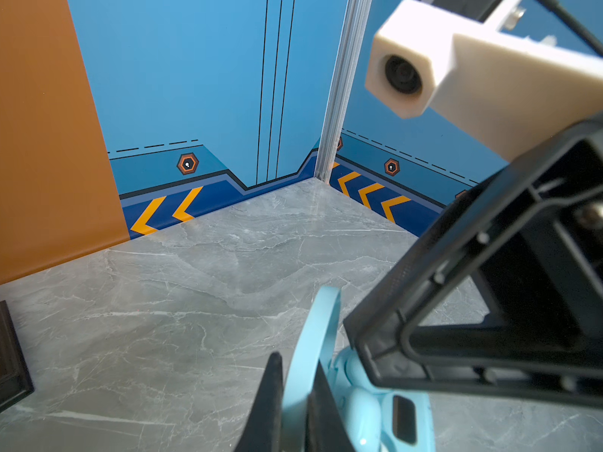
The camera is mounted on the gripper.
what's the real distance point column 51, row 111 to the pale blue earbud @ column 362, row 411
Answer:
Approx. 49.4 centimeters.
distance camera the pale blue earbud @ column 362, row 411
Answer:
Approx. 9.0 centimeters.
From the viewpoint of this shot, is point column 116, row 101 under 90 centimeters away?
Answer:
Yes.
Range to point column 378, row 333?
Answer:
Approx. 7.8 centimeters.
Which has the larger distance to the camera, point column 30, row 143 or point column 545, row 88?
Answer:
Point column 30, row 143.
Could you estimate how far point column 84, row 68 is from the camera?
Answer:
Approx. 34.5 centimeters.
